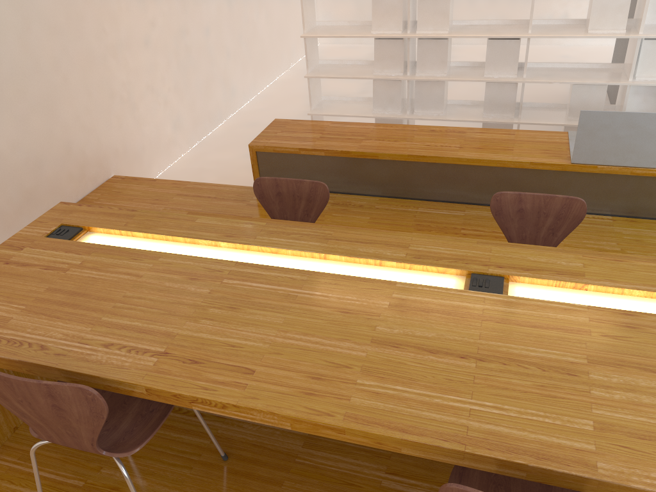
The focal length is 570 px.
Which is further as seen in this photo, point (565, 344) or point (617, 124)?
point (617, 124)

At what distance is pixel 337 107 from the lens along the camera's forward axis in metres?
5.07

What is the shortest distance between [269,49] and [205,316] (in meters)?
6.27

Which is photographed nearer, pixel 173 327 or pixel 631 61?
pixel 173 327

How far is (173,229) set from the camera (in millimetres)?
1929

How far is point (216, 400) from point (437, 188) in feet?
9.21

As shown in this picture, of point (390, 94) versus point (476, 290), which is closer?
point (476, 290)

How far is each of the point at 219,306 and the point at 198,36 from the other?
469 centimetres

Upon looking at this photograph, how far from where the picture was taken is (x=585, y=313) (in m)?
1.43

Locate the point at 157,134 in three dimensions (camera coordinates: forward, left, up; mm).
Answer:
(5105, 1528, 999)

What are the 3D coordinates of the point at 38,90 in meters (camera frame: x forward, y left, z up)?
(3.78, 1.92, 1.03)

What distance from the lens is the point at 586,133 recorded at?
3312 mm

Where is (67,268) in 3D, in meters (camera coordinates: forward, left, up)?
(1.77, 0.81, -0.07)

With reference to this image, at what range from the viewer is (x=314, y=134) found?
412cm

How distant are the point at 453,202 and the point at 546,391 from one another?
2.69 m

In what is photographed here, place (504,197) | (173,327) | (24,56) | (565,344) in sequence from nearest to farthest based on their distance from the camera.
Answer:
1. (565,344)
2. (173,327)
3. (504,197)
4. (24,56)

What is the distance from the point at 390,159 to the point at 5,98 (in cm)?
246

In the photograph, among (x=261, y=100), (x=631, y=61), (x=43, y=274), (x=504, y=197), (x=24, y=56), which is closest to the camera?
(x=43, y=274)

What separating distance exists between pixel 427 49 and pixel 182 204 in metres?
2.28

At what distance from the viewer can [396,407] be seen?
122 cm

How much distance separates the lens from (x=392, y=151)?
12.4ft

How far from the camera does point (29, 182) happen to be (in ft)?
12.4

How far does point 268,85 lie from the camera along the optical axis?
7252 millimetres
